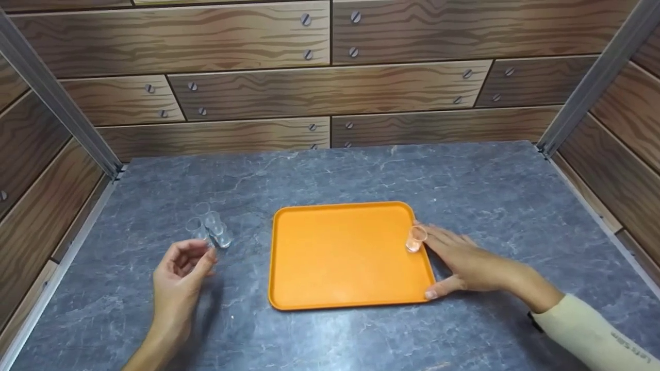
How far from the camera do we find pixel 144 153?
767 mm

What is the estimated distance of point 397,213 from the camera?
610mm

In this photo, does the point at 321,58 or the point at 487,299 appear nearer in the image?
the point at 487,299

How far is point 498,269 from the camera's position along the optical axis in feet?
1.43

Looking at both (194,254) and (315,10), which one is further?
(315,10)

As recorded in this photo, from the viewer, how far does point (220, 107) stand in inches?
26.16

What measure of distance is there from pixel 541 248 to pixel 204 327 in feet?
2.15

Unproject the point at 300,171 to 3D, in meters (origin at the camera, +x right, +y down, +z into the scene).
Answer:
(-0.048, -0.020, 0.713)

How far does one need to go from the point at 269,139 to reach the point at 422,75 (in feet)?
1.32

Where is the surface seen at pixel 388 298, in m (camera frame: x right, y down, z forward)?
(0.123, 0.213, 0.500)

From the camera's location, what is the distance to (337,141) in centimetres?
75.6

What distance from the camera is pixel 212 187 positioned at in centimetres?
68.7

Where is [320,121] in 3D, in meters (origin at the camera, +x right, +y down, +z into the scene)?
(0.002, -0.146, 0.704)

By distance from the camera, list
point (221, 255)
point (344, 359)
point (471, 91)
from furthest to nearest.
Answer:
point (471, 91)
point (221, 255)
point (344, 359)

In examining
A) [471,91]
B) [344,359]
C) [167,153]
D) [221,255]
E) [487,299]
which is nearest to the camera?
[344,359]

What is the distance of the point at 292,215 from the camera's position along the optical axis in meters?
0.62

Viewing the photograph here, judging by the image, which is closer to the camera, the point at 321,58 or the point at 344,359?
the point at 344,359

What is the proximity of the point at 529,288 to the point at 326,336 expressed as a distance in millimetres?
316

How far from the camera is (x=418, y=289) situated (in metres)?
0.51

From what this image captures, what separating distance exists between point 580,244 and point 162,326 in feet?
2.50

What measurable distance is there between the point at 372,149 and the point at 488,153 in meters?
0.30

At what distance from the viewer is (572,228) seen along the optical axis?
1.941ft

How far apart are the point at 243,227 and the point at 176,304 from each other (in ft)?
0.79
